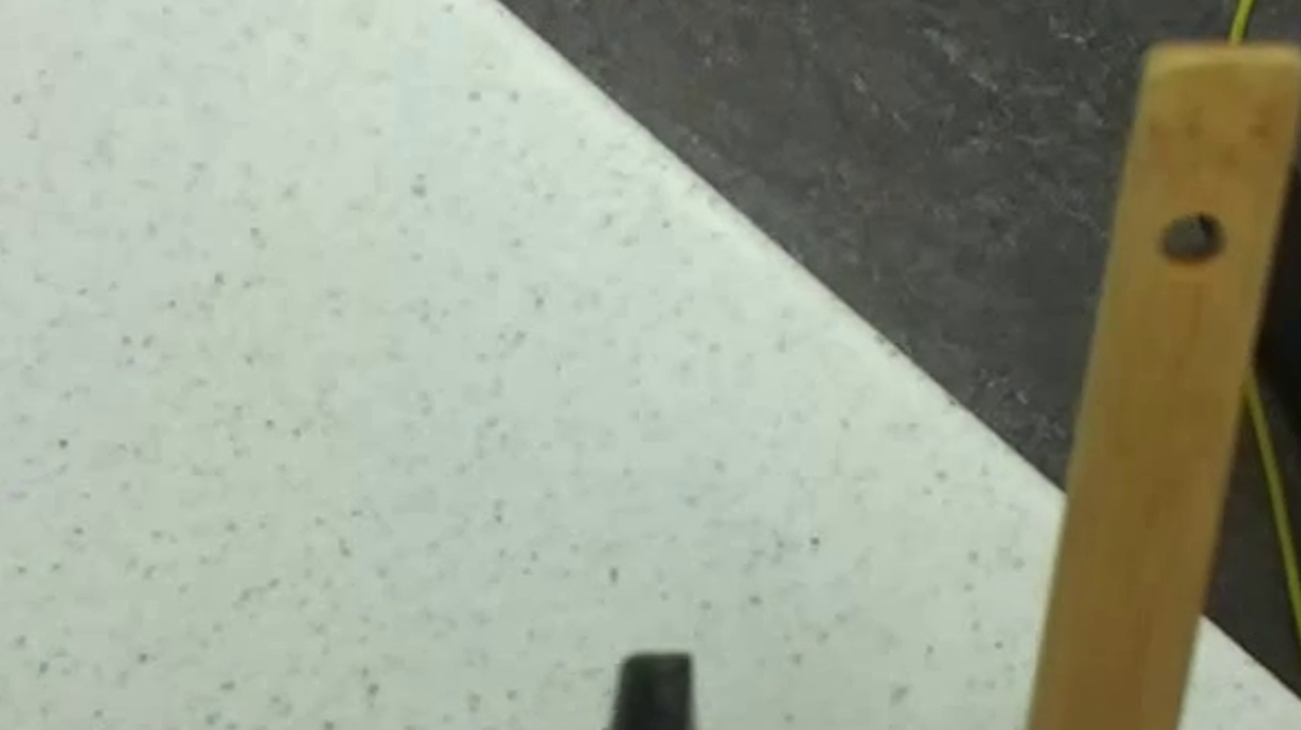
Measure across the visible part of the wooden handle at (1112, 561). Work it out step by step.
Real size ≈ 1.2 cm
Endpoints: (1058, 551), (1210, 581)
Size in the image = √((1210 − 1058)² + (581 − 551)²) = 155 px
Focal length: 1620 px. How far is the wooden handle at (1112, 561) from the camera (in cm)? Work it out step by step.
Depth = focal length × real size ÷ size in the image = 1620 × 1.2 ÷ 155 = 12.5 cm
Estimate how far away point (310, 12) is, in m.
0.312
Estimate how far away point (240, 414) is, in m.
0.303
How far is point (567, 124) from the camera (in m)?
0.303
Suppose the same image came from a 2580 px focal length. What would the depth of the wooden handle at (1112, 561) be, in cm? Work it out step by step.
Depth = focal length × real size ÷ size in the image = 2580 × 1.2 ÷ 155 = 20.0 cm
